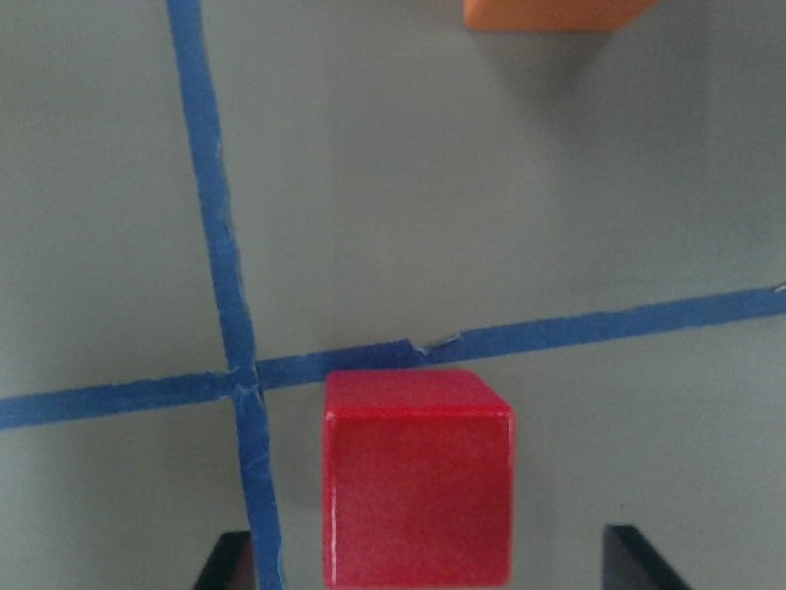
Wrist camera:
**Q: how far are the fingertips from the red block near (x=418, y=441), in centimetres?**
2.9 cm

